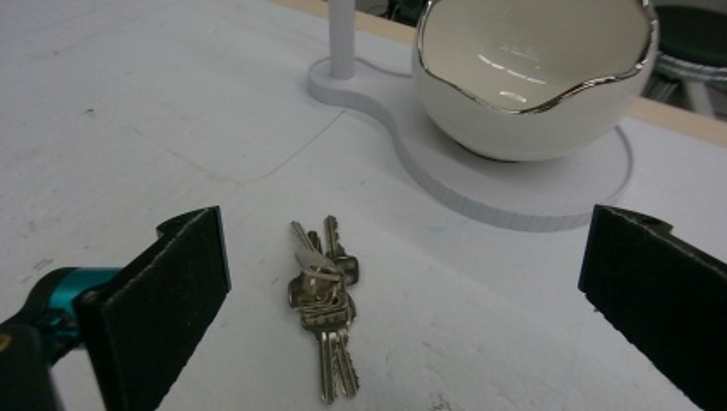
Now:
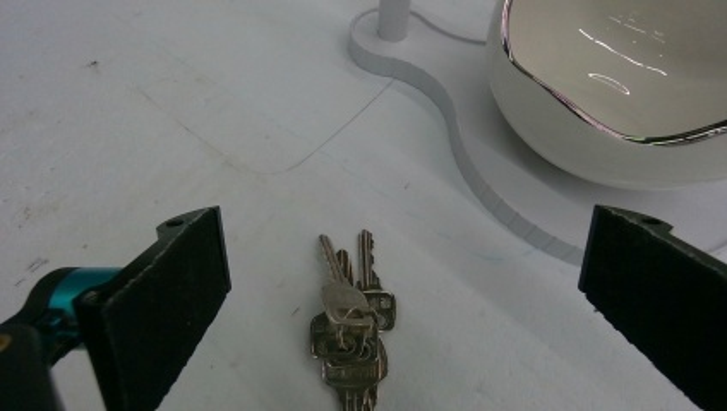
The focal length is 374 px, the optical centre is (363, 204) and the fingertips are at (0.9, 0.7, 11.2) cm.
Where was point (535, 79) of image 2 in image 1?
[444, 81]
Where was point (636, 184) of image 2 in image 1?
[539, 154]
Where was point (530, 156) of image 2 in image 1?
[460, 151]
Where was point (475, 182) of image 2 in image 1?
[417, 173]
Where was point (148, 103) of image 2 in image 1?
[139, 137]
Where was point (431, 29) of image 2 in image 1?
[372, 69]
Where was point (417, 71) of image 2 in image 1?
[364, 98]
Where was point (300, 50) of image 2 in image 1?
[269, 92]
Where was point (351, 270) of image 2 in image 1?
[320, 244]
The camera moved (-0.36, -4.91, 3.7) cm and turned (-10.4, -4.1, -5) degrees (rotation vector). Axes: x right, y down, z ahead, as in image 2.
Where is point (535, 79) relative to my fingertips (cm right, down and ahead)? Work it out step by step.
Same point in image 1: (444, 81)
Lens distortion: small
Without the rotation = (444, 81) rotated by (10.4, 4.1, 5) degrees = (495, 6)
Parallax in y = 6 - 79 = -73 px
Pixels from centre = 6 - 204 = -198 px
Depth = (focal length * move down - pixels from centre * move ahead) / parallax = (374 * (-4.91) - (-198) * 3.7) / (-73) = (-1836.34 - (-732.6)) / (-73) = -1103.74 / (-73) = 15.1 cm
Right of the camera = (x - centre x) * depth / focal length = (535 - 363) * 15.1 / 374 = 6.9 cm
Down from the camera = (y - centre y) * depth / focal length = (79 - 204) * 15.1 / 374 = -5.0 cm
From the fingertips = (right, down, depth) - fingertips = (6.9, -5.0, 15.1) - (0.9, 0.7, 11.2) = (6.0, -5.7, 3.9) cm
Would the fingertips close on that exact spot? no
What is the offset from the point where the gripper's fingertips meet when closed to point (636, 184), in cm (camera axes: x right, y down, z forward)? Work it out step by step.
Same point in image 1: (539, 154)
Lens distortion: small
Without the rotation = (539, 154) rotated by (10.4, 4.1, 5) degrees = (588, 97)
Parallax in y = 97 - 184 = -87 px
Pixels from centre = 97 - 204 = -107 px
Depth = (focal length * move down - pixels from centre * move ahead) / parallax = (374 * (-4.91) - (-107) * 3.7) / (-87) = (-1836.34 - (-395.9)) / (-87) = -1440.44 / (-87) = 16.6 cm
Right of the camera: about 12.3 cm
Down from the camera: about -0.9 cm
From the fingertips = (right, down, depth) - fingertips = (12.3, -0.9, 16.6) - (0.9, 0.7, 11.2) = (11.4, -1.6, 5.4) cm
Would the fingertips close on that exact spot? no
